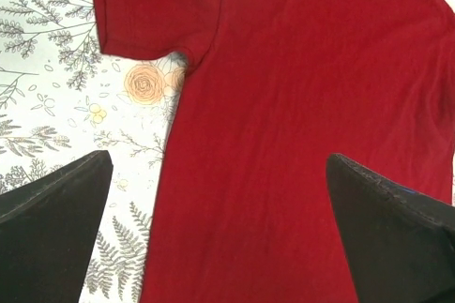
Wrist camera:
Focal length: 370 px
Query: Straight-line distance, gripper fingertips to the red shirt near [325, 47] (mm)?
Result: The red shirt near [325, 47] is 354 mm away.
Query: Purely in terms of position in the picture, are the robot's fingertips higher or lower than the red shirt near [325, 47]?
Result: The robot's fingertips are lower in the picture.
